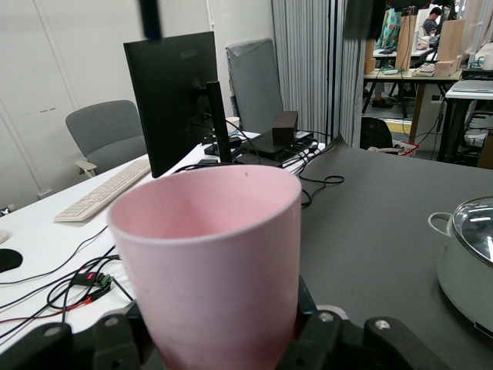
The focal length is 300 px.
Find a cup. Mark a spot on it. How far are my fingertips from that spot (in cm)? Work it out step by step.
Where the fingertips would meet: pixel (230, 301), depth ~ 16.4 cm
Cup: pixel (216, 254), depth ~ 7.8 cm
Ahead = object depth - fingertip depth = 7.8 - 16.4 = -8.6 cm
Right of the fingertips ~ 0.2 cm
Down from the fingertips ~ -4.5 cm
Total distance = sqrt(ahead**2 + right**2 + down**2) = sqrt((-8.6)**2 + 0.2**2 + (-4.5)**2) = 9.7 cm
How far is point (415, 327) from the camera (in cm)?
48.8
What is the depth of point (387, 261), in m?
0.624
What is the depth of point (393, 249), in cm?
65.5
